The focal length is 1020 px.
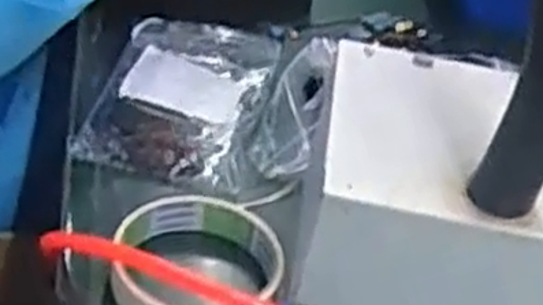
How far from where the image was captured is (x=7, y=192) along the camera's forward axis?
2.555ft

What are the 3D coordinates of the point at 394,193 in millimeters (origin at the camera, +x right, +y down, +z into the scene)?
(53, 18, 446)

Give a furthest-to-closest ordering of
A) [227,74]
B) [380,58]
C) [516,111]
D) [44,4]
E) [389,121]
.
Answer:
[227,74] → [44,4] → [380,58] → [389,121] → [516,111]

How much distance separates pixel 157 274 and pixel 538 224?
0.577 ft

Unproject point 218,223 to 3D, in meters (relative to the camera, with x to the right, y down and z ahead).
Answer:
(-0.029, 0.038, 0.552)

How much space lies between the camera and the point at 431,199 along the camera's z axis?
0.450 metres

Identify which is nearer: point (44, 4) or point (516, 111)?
point (516, 111)

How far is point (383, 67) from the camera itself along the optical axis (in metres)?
0.522

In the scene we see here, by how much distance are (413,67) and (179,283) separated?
6.36 inches

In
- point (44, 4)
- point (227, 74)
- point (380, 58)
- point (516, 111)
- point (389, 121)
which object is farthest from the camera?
point (227, 74)

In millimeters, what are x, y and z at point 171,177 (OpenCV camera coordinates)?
(-58, 14, 590)

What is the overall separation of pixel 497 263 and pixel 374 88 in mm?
106

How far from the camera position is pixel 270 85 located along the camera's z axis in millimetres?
675

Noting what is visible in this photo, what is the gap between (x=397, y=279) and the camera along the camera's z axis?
467mm

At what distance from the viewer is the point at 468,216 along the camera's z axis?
0.449 m

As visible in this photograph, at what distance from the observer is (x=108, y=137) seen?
614mm

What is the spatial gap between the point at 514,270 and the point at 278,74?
0.278 m

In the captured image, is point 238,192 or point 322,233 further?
point 238,192

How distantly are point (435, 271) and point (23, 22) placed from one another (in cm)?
28.1

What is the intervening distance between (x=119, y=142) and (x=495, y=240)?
0.826 ft

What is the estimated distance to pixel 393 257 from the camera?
459 mm

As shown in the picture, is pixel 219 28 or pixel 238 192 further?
pixel 219 28

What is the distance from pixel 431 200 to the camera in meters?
0.450
